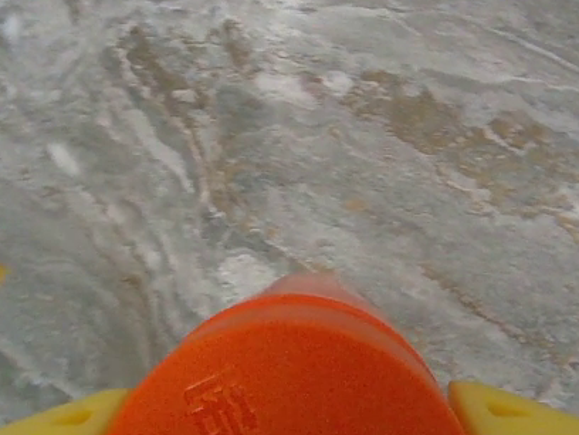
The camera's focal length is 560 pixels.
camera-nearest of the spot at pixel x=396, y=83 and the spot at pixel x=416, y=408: spot at pixel x=416, y=408
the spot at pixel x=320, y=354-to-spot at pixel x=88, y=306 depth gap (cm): 26.8
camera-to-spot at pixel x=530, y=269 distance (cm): 25.1
